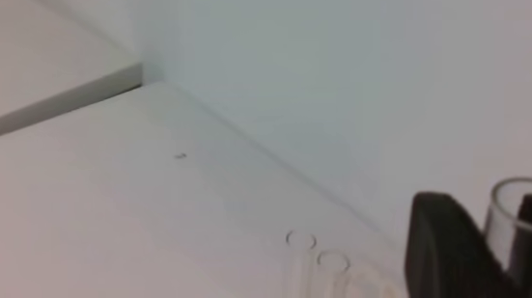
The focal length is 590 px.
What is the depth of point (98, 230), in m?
0.51
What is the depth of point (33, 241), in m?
0.50
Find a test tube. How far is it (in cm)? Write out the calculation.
Location: (300, 242)
Edges: (286, 263), (312, 265)
Span in pixels = sqrt((312 - 286)^2 + (265 - 263)^2) = 26 px
Actual span ≈ 2.2 cm
Depth = focal length * actual span / span in pixels = 590 * 2.2 / 26 = 49.9 cm
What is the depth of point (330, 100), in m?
0.53
